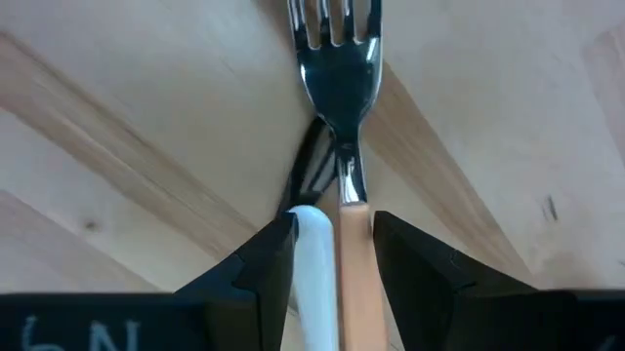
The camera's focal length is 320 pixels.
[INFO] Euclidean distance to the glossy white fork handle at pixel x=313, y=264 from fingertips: 2 centimeters
